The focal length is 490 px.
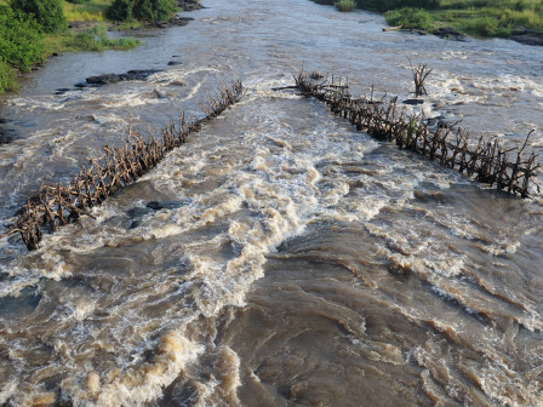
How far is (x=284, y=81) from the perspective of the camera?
2453cm

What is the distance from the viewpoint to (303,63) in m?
28.4

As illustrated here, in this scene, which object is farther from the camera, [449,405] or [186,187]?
[186,187]

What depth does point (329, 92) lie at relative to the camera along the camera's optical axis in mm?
20972

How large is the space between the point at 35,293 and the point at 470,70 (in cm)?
2542

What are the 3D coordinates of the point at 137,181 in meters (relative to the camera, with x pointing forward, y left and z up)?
(13.59, 3.68, 0.62)

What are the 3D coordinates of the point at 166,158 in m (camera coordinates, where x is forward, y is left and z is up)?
(15.26, 3.24, 1.41)

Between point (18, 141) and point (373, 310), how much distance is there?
13349 mm

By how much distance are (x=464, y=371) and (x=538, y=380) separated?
3.42 feet

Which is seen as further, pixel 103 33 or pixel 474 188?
pixel 103 33

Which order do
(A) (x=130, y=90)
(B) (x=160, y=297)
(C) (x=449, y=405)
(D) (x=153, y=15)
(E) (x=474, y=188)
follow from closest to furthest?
(C) (x=449, y=405), (B) (x=160, y=297), (E) (x=474, y=188), (A) (x=130, y=90), (D) (x=153, y=15)

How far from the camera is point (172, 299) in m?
8.87

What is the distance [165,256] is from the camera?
10222 mm

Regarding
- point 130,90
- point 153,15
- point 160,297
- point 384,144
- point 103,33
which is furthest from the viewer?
point 153,15

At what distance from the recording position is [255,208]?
40.1 feet

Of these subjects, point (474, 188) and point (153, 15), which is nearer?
point (474, 188)

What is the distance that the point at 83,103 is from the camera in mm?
20586

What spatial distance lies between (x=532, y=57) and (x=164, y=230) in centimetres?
2838

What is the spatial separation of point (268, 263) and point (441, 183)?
622 cm

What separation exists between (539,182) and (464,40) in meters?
26.3

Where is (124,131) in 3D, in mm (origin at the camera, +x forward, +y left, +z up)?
(17635, 5258, 2576)

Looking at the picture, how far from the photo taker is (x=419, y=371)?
7.41 meters

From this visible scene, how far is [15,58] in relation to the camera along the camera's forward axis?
23.8 m
